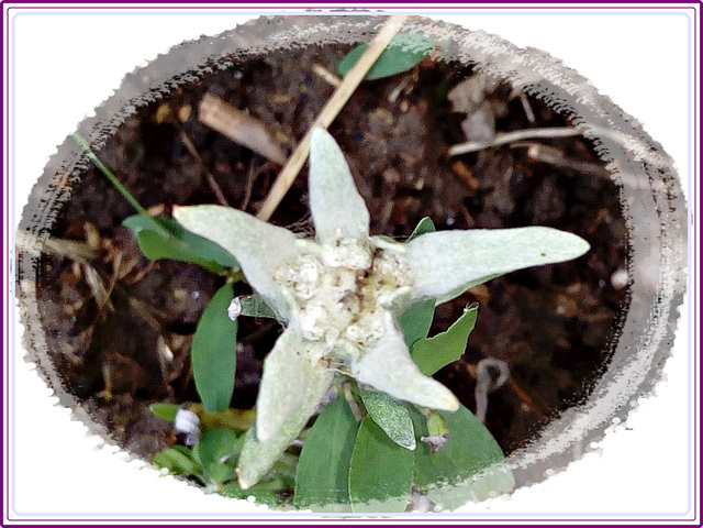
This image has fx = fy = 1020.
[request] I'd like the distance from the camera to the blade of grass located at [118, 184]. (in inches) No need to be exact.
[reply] 6 inches
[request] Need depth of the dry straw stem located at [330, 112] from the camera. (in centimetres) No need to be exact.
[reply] 16 centimetres
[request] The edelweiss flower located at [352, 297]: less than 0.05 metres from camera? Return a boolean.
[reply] false
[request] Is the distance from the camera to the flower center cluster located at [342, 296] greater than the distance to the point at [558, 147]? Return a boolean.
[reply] false
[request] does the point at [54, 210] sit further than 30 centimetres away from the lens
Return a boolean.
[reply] false
